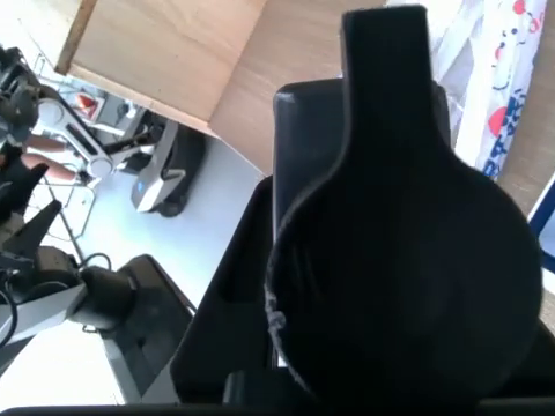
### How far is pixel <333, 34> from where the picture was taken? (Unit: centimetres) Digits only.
56.1

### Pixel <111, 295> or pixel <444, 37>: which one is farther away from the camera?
pixel <111, 295>

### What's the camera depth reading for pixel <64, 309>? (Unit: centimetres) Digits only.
49.0

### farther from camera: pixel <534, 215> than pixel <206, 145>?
No.

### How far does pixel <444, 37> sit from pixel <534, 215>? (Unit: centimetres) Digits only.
24.1

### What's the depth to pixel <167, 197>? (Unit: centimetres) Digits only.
191.5

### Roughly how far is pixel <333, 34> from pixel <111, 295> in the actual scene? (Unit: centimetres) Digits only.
50.1

